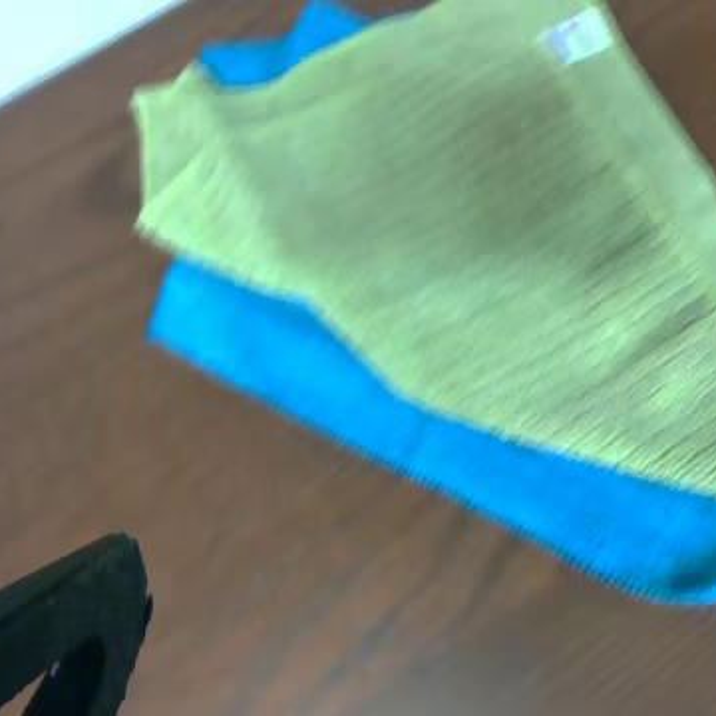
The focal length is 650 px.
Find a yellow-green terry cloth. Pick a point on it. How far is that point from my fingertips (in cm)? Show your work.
Where the fingertips would meet: at (450, 592), depth: about 9.5 cm
Yellow-green terry cloth: at (454, 187), depth: about 28.4 cm
Ahead = object depth - fingertip depth = 28.4 - 9.5 = 18.9 cm
Right of the fingertips: about 0.2 cm
Down from the fingertips: about -10.8 cm
Total distance = sqrt(ahead^2 + right^2 + down^2) = sqrt(18.9^2 + 0.2^2 + (-10.8)^2) = 21.8 cm
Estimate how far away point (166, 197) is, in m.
0.292
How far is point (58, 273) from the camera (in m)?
0.313
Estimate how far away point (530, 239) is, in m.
0.277
